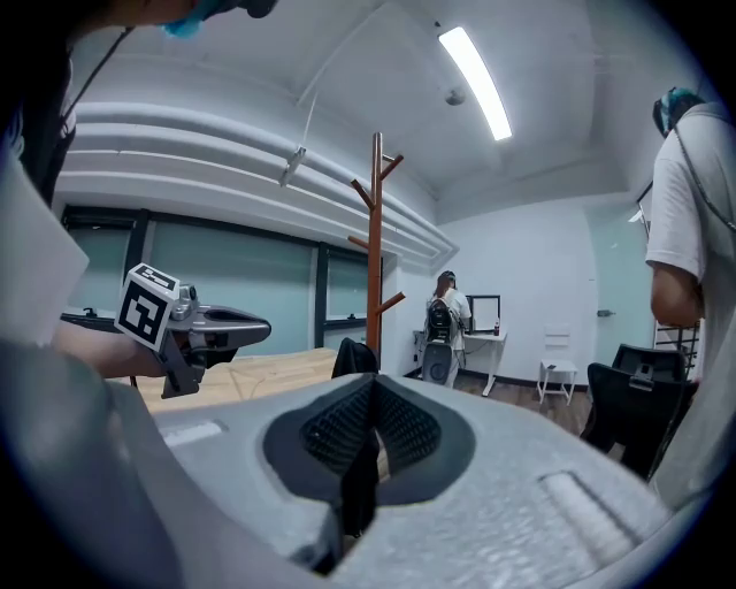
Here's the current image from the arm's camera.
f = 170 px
> what is distance of the spot at pixel (396, 193) to the camera
7.3ft
> Which object lies further away from the lens, the spot at pixel (231, 394) or the spot at pixel (224, 268)?
The spot at pixel (224, 268)
> In terms of distance to the camera, which is greater: the spot at pixel (273, 283) or the spot at pixel (409, 175)?
The spot at pixel (409, 175)
> Can you tell how far the spot at pixel (467, 246) is from the camera?
8.4ft
> Please verify whether the lens is less than 12ft from the spot at pixel (444, 239).
Yep
